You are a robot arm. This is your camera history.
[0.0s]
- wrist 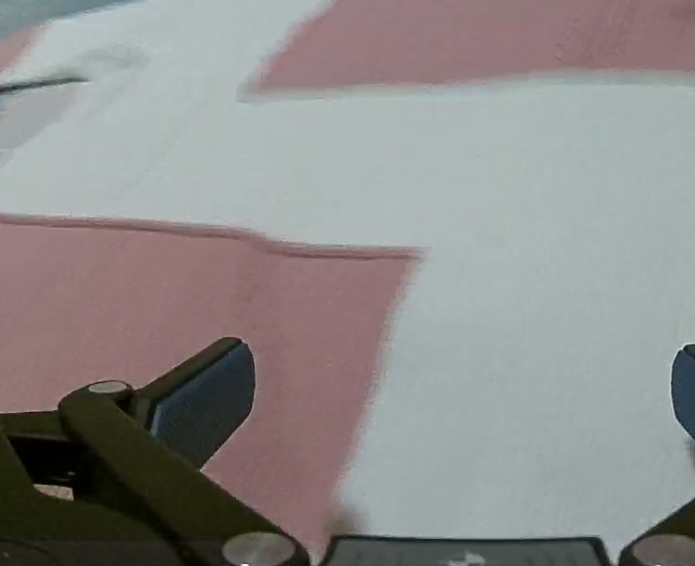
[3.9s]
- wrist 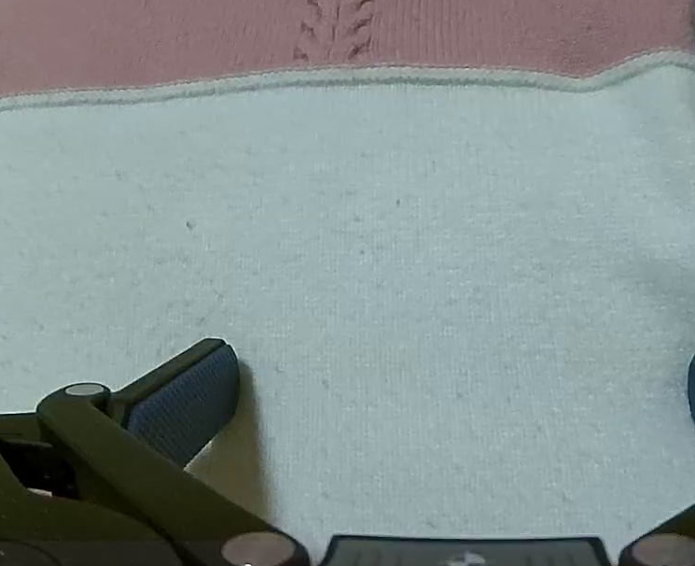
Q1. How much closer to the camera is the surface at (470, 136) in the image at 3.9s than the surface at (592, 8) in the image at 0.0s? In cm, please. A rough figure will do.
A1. 13cm

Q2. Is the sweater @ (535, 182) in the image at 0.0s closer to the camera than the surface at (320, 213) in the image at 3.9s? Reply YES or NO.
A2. NO

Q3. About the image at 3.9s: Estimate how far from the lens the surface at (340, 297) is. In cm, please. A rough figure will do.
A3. 18cm

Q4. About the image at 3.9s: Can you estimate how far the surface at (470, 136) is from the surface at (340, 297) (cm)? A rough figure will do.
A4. 6cm

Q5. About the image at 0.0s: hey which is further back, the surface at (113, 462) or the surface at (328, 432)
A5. the surface at (328, 432)

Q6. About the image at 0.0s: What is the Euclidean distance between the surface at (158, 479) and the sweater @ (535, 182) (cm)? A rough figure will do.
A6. 20cm

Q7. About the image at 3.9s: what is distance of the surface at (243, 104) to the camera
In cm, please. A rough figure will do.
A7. 21cm

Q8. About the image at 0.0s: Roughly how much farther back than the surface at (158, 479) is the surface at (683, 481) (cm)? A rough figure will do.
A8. 8cm

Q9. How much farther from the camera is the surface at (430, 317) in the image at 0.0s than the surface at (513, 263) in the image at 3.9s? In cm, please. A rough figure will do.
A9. 5cm

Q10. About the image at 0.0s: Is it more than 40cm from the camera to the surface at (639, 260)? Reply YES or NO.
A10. NO

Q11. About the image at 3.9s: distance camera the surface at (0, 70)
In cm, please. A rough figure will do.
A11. 23cm

